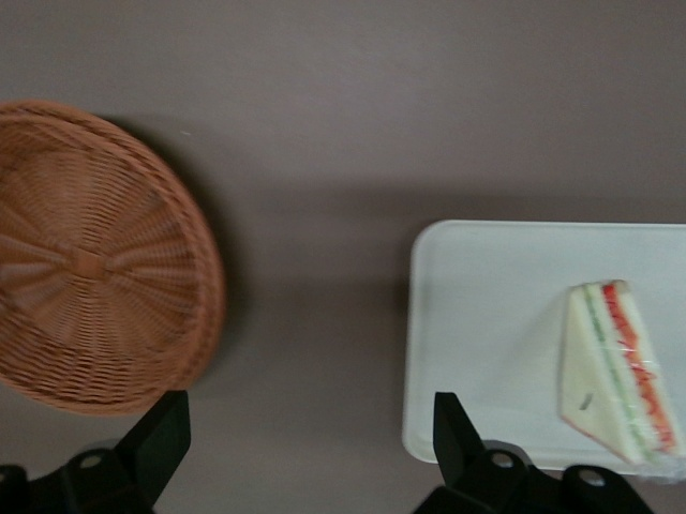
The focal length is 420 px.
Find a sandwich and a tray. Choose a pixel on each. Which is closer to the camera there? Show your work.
Sandwich: pixel (621, 369), depth ≈ 34.0 cm
Tray: pixel (482, 322), depth ≈ 40.1 cm
Compare the depths: 34.0 < 40.1
Answer: sandwich
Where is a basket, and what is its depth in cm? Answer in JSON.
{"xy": [98, 258], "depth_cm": 39.9}
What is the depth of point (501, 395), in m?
0.423
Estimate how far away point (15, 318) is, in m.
0.427
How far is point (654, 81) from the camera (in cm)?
32.7
